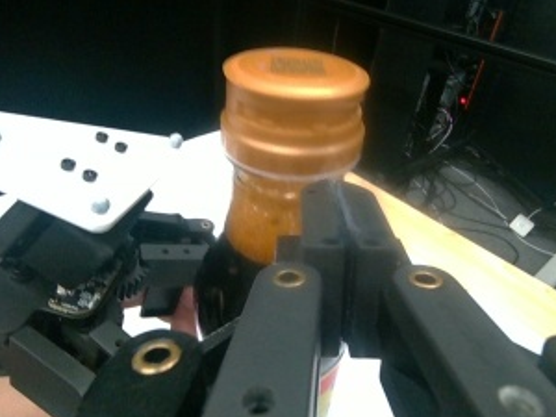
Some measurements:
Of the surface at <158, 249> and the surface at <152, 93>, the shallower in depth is the surface at <158, 249>.
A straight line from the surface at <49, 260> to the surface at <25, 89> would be 688 mm long.
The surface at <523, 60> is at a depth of 853 mm.
